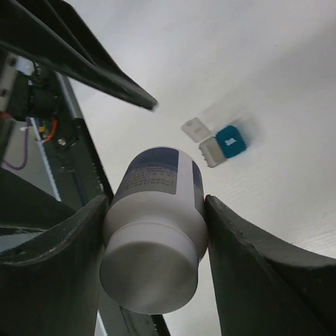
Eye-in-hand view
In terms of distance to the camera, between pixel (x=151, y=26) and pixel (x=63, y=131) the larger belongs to pixel (x=63, y=131).
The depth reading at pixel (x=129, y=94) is 13.9 cm.
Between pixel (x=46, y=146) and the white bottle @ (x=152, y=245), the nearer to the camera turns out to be the white bottle @ (x=152, y=245).
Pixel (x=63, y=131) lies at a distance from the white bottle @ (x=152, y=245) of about 50.9 cm.
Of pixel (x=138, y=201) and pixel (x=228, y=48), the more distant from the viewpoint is pixel (x=228, y=48).
